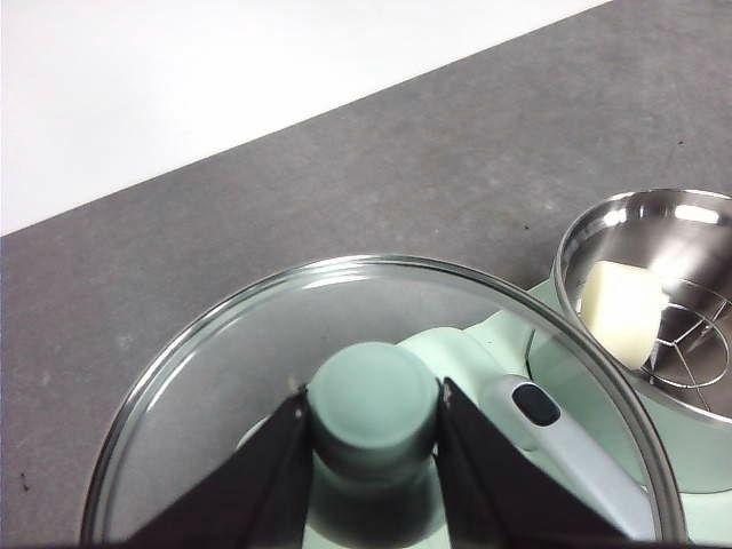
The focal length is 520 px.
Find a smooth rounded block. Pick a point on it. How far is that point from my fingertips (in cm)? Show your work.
Where the fingertips would meet: pixel (378, 399), depth ≈ 12.3 cm
Smooth rounded block: pixel (622, 312), depth ≈ 29.5 cm
Ahead = object depth − fingertip depth = 29.5 − 12.3 = 17.2 cm
Right of the fingertips ≈ 13.9 cm
Down from the fingertips ≈ -0.8 cm
Total distance = √(ahead² + right² + down²) = √(17.2² + 13.9² + (-0.8)²) = 22.1 cm
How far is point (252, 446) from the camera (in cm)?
9.1
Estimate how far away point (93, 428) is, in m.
0.39
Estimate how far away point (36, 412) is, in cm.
39.6
